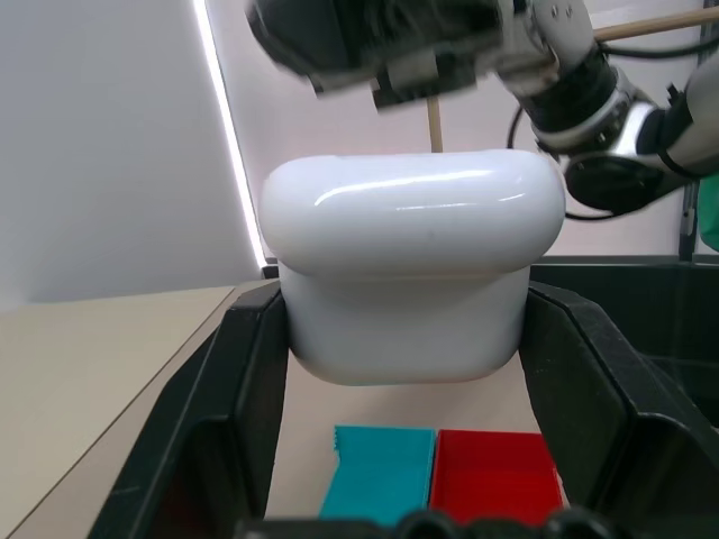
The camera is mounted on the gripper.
**What is the direct line distance between the spot at pixel column 469, row 350 and the case located at column 409, row 264?**
about 2.6cm

**Is the spot at pixel column 469, row 350 or is the spot at pixel column 187, row 338 the farther one from the camera?**
the spot at pixel column 187, row 338

**Need the farther of the spot at pixel column 476, row 311 and the spot at pixel column 549, row 49 from the camera.**
the spot at pixel column 549, row 49

**For this image, determine the depth of the spot at pixel column 247, row 456.**
about 6.4cm

**Kindly provide the distance between the spot at pixel column 586, row 329 and the spot at pixel column 91, row 468.**
about 41.0cm

